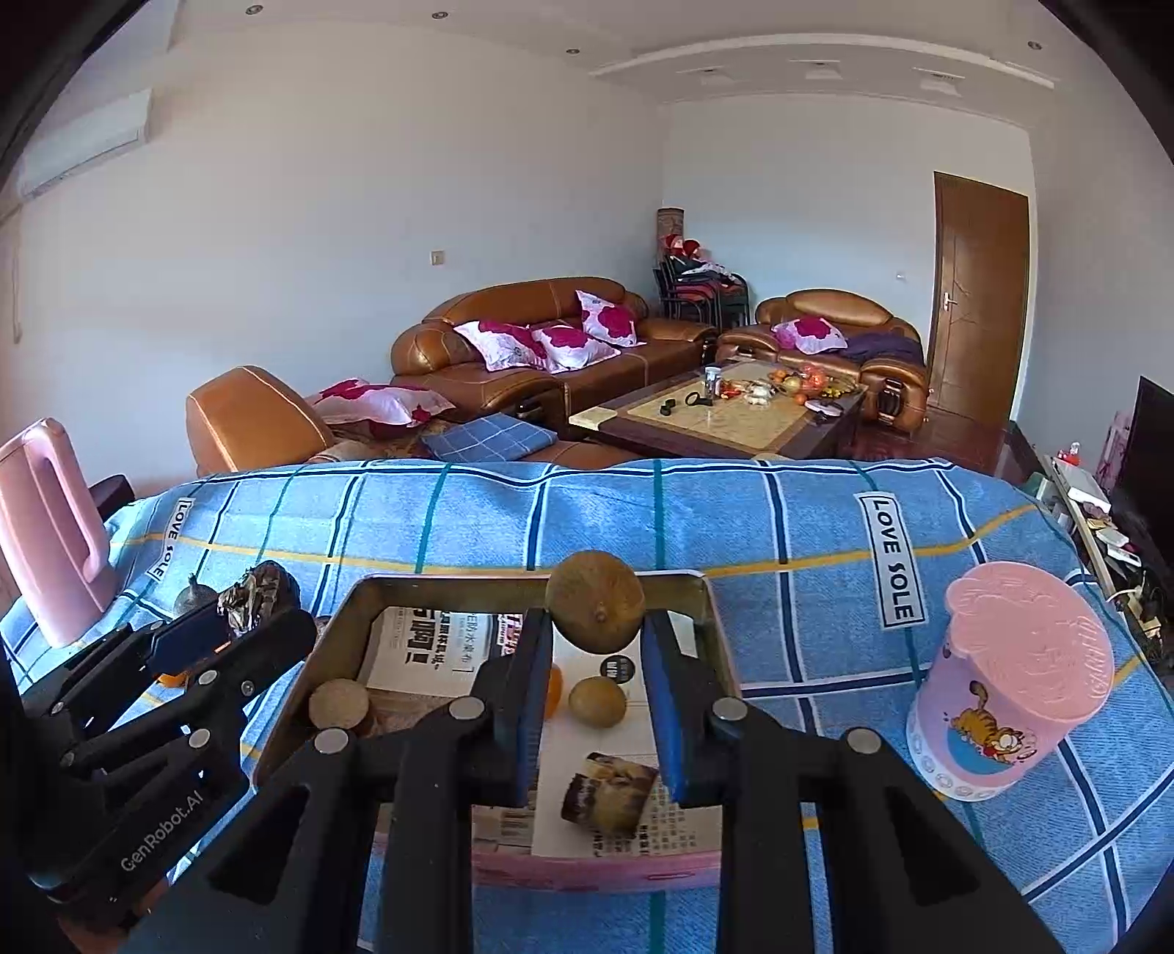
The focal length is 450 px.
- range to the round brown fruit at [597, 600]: 114 millimeters
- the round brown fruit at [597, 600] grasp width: 26 millimeters
